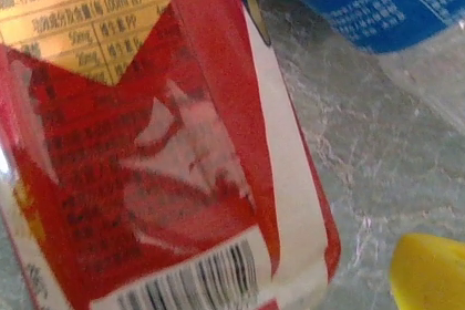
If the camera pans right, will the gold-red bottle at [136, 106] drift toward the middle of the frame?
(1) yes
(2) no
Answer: 2
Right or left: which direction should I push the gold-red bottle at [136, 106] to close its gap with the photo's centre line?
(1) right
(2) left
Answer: 1
